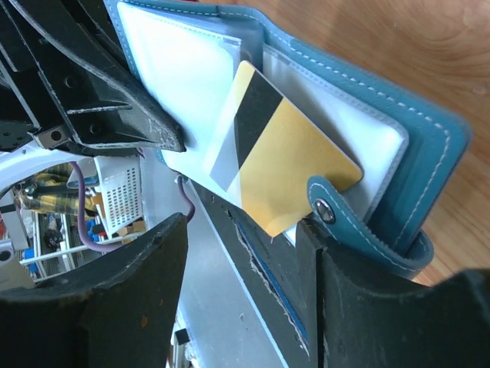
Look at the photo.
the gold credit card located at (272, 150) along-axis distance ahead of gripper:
0.6 centimeters
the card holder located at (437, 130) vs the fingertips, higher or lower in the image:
higher
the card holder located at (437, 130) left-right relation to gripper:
right
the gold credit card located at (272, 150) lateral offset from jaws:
right 1.3 centimeters
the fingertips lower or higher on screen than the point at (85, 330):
higher
